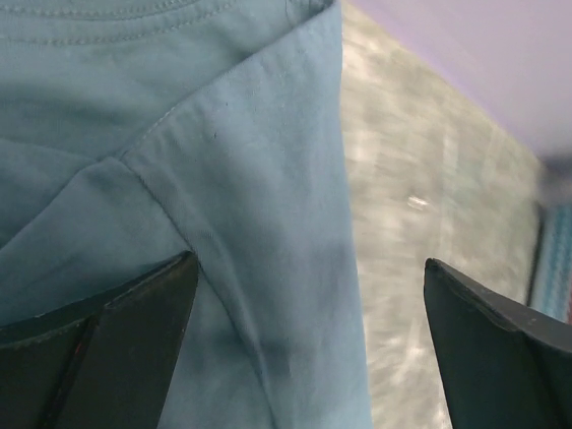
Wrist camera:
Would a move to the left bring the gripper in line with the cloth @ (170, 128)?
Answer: yes
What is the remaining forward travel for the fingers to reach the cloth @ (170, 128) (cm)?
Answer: 3.6 centimetres
